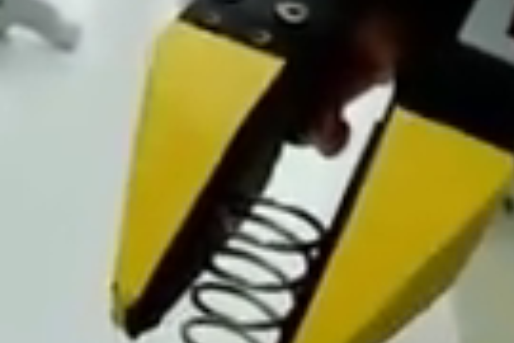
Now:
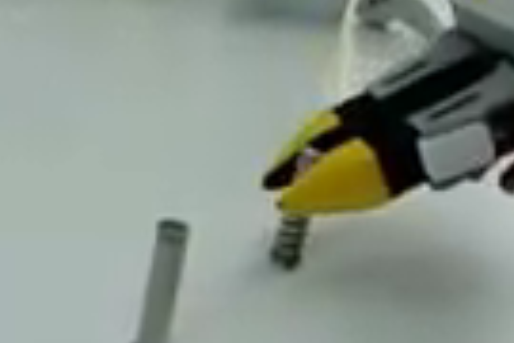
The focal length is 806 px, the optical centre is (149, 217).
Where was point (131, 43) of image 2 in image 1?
out of view
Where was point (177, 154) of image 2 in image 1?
out of view
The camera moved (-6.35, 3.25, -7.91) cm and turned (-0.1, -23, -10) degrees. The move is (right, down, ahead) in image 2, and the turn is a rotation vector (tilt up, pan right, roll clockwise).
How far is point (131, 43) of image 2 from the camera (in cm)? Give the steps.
Same point in image 1: out of view, so can't triangulate
Depth ≈ 67.9 cm
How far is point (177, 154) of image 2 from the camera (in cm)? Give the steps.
Same point in image 1: out of view, so can't triangulate
Depth ≈ 47.9 cm
